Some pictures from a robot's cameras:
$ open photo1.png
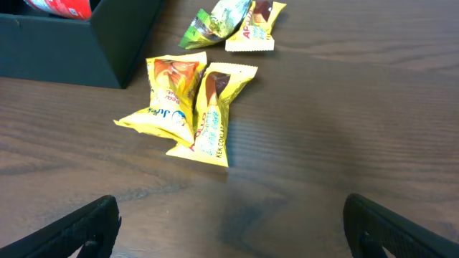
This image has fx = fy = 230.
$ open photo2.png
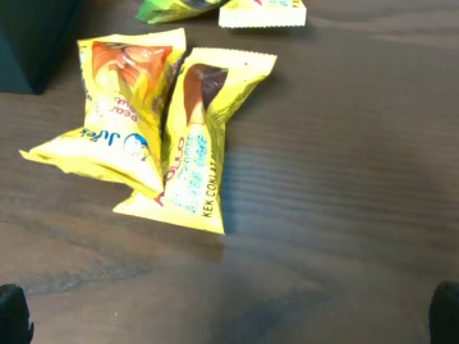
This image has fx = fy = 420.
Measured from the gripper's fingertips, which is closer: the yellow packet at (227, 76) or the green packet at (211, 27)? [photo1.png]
yellow packet
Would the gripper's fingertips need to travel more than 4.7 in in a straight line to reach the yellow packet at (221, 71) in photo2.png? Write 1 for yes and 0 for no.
1
